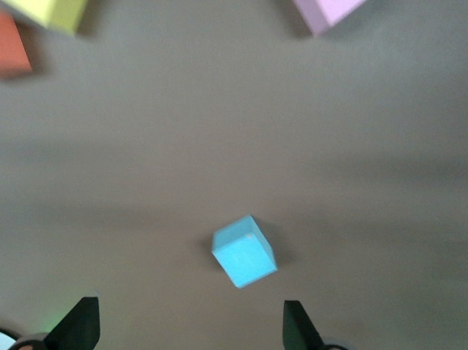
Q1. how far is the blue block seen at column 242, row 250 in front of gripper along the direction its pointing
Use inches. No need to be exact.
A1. 9

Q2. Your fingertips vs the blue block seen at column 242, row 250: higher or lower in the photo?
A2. lower

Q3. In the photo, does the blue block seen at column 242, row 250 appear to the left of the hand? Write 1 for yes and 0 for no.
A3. 0

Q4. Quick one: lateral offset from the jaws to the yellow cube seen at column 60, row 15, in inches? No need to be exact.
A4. left by 6

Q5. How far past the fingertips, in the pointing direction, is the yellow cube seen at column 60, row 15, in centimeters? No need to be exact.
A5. 20

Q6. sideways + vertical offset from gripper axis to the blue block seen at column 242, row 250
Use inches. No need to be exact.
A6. right by 2; down by 1

